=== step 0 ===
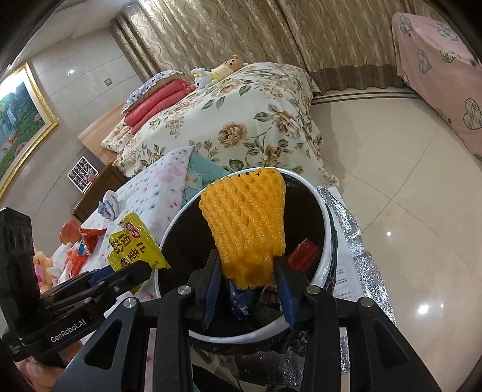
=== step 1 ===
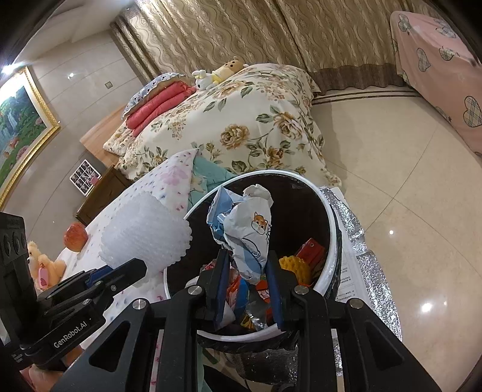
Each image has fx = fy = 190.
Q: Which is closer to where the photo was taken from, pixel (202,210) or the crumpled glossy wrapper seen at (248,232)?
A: The crumpled glossy wrapper seen at (248,232).
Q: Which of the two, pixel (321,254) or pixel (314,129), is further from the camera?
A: Pixel (314,129).
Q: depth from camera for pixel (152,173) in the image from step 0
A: 14 inches.
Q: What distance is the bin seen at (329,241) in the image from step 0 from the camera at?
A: 5 inches.
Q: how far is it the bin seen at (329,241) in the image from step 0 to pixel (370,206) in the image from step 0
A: 24 inches.
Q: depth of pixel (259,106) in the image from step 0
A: 27 inches.
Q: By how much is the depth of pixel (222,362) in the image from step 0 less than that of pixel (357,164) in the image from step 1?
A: 17 inches.
